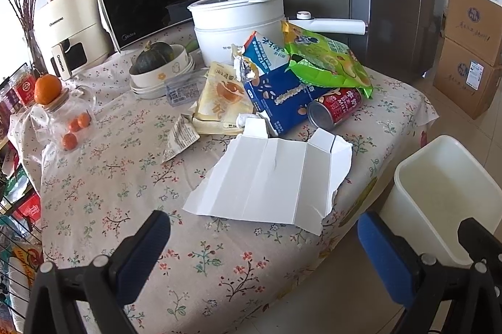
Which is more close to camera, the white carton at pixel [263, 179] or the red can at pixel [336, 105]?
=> The white carton is nearer.
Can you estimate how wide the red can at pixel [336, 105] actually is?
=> It measures about 4.6 centimetres.
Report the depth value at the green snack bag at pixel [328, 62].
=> About 32.7 centimetres.
